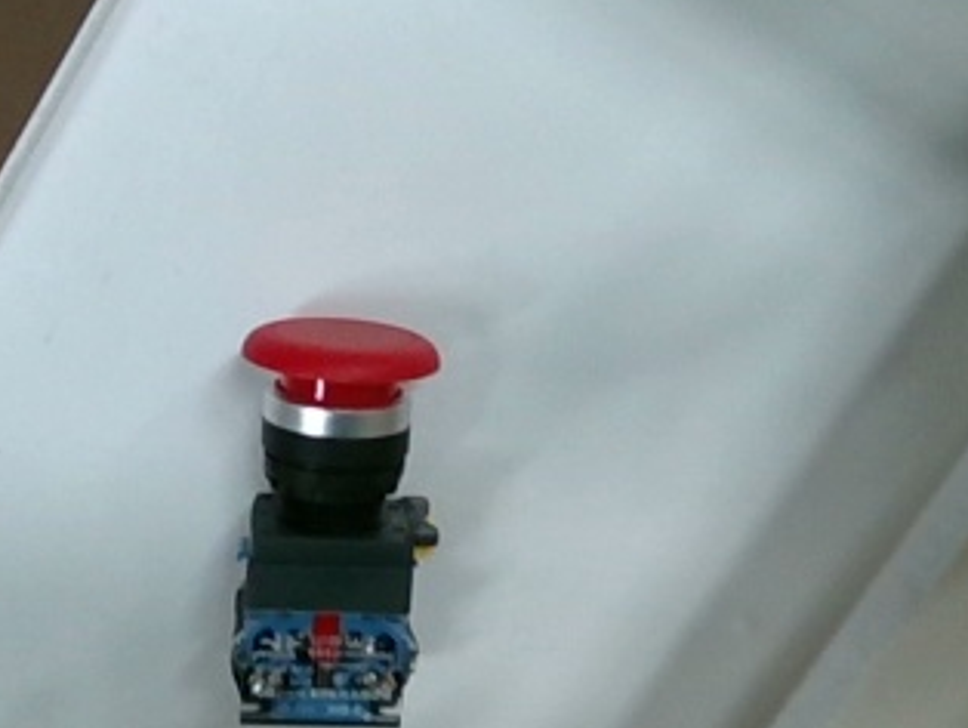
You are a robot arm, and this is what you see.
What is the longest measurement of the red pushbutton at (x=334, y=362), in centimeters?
3.6 cm

